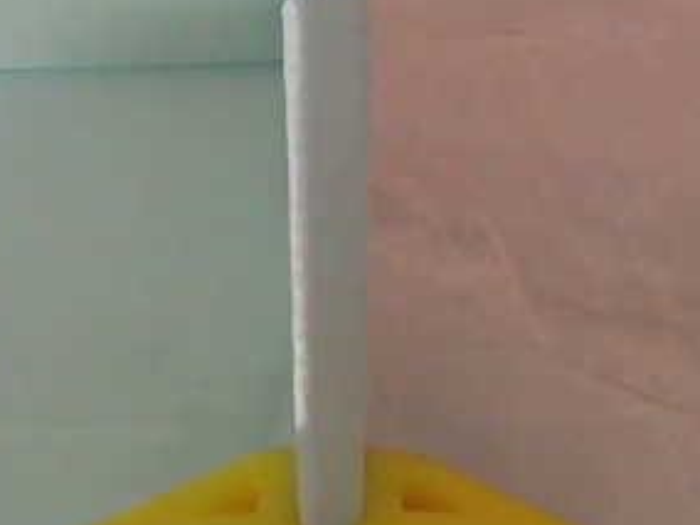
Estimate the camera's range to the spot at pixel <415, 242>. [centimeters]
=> The spot at pixel <415, 242> has a depth from the camera of 19.4 cm.
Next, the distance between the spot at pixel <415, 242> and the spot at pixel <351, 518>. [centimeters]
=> The estimated distance from the spot at pixel <351, 518> to the spot at pixel <415, 242> is 11.8 cm.
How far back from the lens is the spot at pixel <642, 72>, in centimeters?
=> Relative to the camera, the spot at pixel <642, 72> sits at a depth of 19.4 cm.
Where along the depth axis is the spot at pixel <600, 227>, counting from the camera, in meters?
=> The distance from the camera to the spot at pixel <600, 227> is 0.189 m.
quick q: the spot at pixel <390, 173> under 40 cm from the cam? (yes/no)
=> yes
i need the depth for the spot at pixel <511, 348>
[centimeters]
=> The spot at pixel <511, 348> lies at roughly 18.7 cm from the camera.
